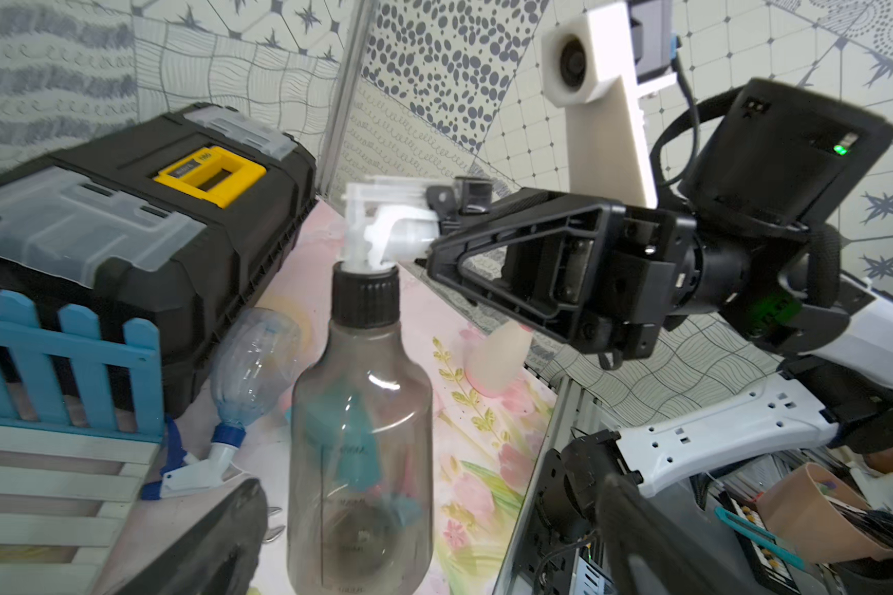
The z-distance from the camera to the grey bottle at (361, 396) is 14.7cm.
To center on the grey bottle at (361, 396), the arm must translate left.
